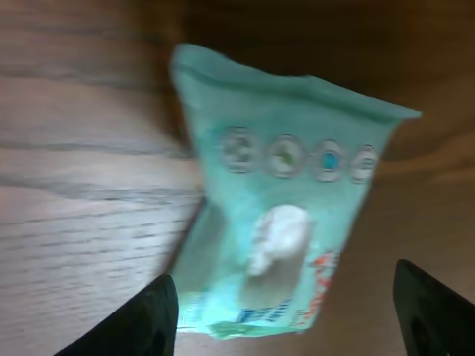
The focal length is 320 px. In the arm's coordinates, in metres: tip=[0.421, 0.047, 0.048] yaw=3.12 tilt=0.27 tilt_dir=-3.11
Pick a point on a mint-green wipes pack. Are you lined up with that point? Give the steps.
Mint-green wipes pack: pixel (277, 218)
Where the gripper would land: (259, 257)
Gap right in the picture ≈ 0.007 m
Gap up in the picture ≈ 0.015 m
Picture right, in the arm's axes = (cos(yaw), sin(yaw)) = (cos(3.12), sin(3.12)) = (-1.000, 0.022)
Picture up, in the arm's axes = (-sin(yaw), cos(yaw)) = (-0.022, -1.000)
Move = gap right · picture right + gap up · picture up = 0.007 · (-1.000, 0.022) + 0.015 · (-0.022, -1.000) = (-0.007, -0.015) m
Goal = tip + move = (0.421, 0.047) + (-0.007, -0.015) = (0.414, 0.032) m
Distance to move = √((-0.007)² + (-0.015)²) = 0.017 m
Lined up (within 0.02 m)? 0.017 < 0.02, so yes
